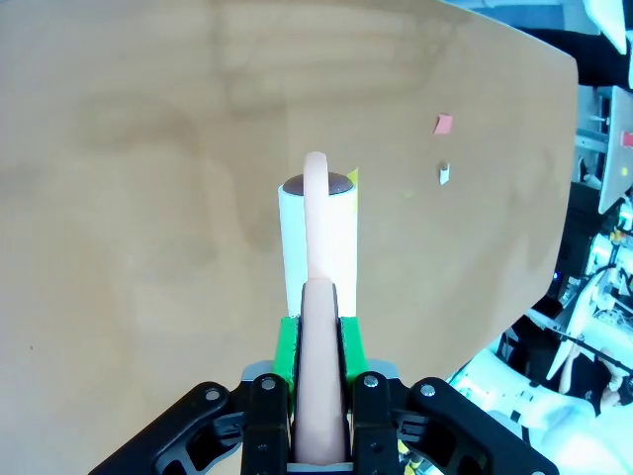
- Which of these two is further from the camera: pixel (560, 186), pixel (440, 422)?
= pixel (560, 186)
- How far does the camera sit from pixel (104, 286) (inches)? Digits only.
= 9.2
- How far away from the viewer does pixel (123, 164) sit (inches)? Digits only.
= 8.6
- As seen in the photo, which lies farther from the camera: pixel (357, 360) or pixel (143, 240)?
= pixel (143, 240)
